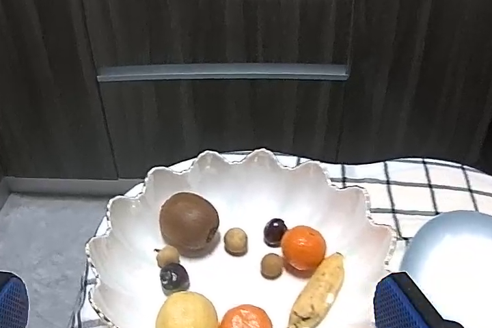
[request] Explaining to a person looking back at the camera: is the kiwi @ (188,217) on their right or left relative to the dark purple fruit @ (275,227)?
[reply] right
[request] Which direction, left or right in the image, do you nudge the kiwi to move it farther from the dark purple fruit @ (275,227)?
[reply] left
